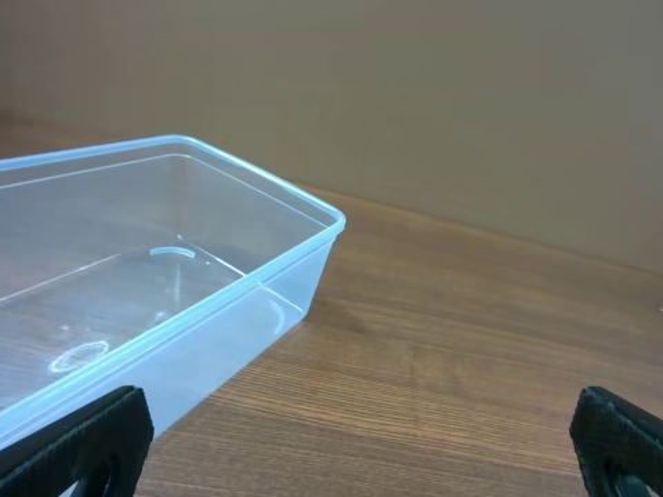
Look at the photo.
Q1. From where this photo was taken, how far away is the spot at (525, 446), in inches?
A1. Estimated at 12.3 inches.

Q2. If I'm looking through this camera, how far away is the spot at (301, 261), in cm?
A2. I'd say 30.0 centimetres.

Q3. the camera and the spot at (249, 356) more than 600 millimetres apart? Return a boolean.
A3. false

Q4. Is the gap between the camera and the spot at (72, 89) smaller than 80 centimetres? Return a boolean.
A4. true

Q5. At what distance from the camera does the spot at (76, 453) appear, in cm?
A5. Approximately 7.5 centimetres.

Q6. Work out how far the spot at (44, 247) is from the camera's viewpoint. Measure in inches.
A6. The camera is 13.8 inches from the spot at (44, 247).

